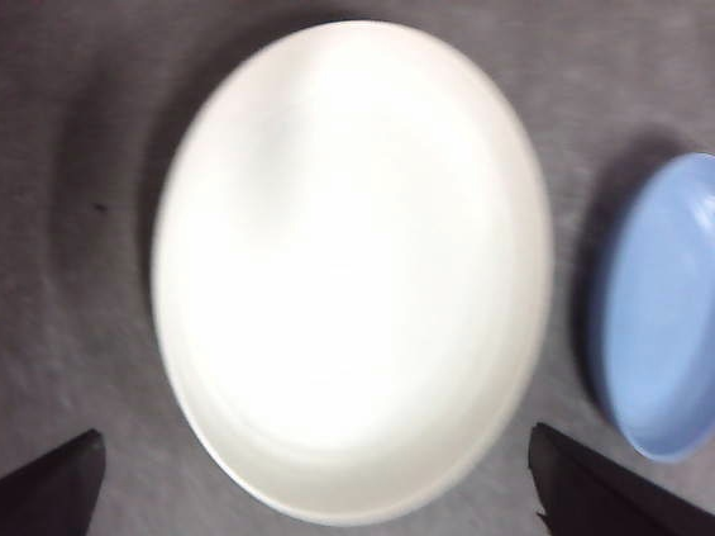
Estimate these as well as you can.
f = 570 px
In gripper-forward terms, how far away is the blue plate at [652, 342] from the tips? 10.1 inches.
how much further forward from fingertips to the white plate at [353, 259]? 5.8 inches more.
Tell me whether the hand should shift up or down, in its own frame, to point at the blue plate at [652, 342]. Shift down.
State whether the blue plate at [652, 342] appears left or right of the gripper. My answer: right.
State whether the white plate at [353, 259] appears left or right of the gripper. For the white plate at [353, 259], it's right.
